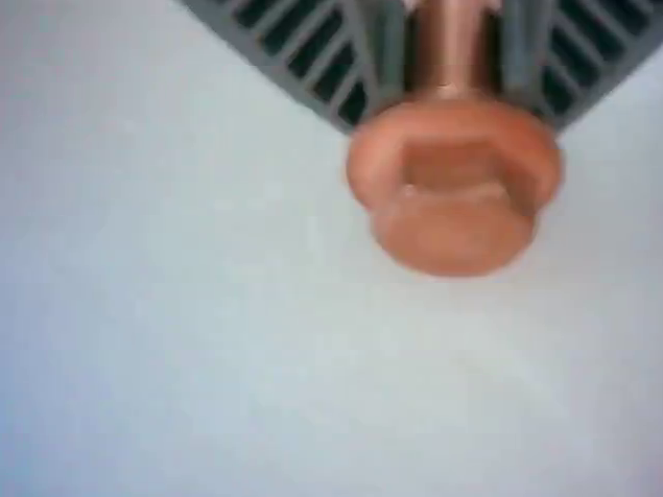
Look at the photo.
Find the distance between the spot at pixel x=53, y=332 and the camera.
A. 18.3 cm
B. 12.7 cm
B.
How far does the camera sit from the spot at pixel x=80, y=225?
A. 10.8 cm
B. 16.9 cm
A.
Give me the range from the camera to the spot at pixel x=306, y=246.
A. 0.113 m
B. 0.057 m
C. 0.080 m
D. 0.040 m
A.
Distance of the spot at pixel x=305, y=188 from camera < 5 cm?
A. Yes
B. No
B.
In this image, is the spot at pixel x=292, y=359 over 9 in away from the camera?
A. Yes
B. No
B.
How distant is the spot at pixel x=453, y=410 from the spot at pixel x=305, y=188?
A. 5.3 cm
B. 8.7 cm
B.
